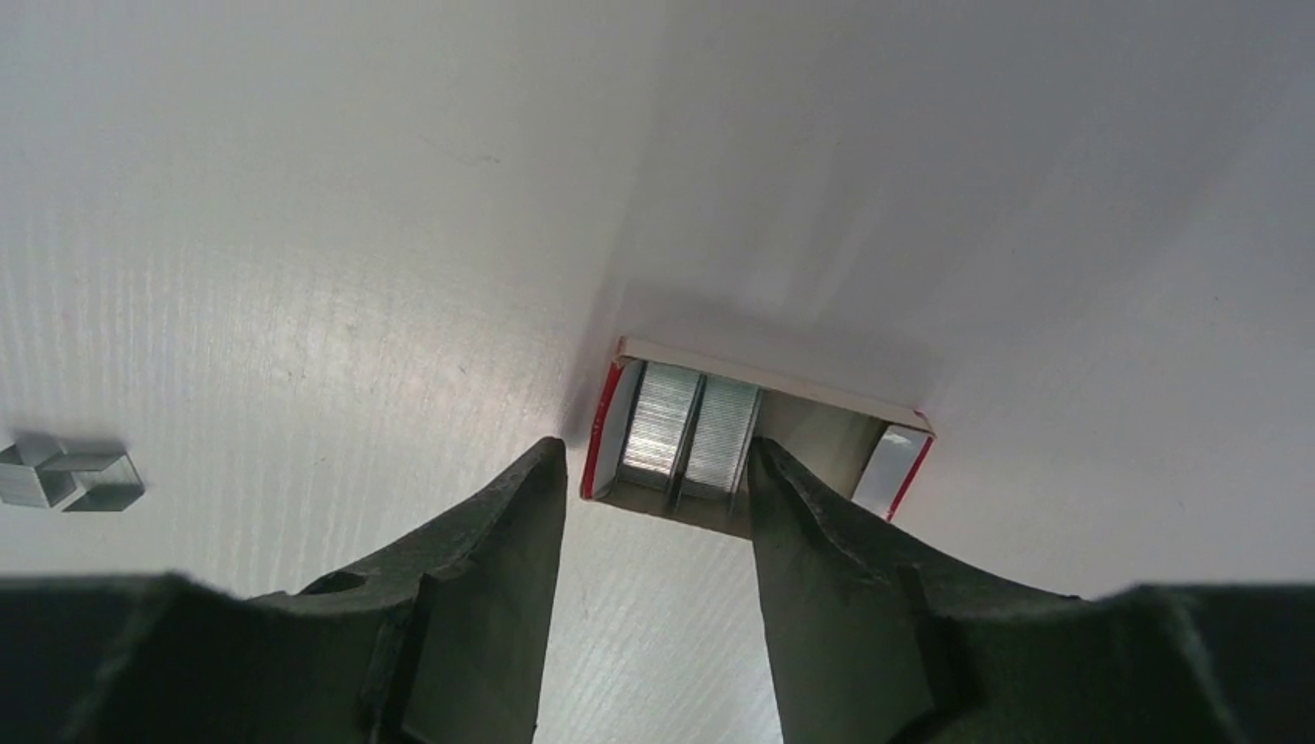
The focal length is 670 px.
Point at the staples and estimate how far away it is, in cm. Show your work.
Position in the image: (67, 476)
Edges: (67, 512), (75, 438)
Size in the image = √((75 − 67)² + (512 − 438)²) = 74 px
Real size ≈ 2.0 cm
Distance = focal length × real size ÷ size in the image = 670 × 2.0 ÷ 74 = 18.1 cm
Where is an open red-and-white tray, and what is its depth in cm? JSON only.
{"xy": [907, 456], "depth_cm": 14.7}
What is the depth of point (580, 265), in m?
0.14
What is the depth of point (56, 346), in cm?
15.4
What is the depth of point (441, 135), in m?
0.13
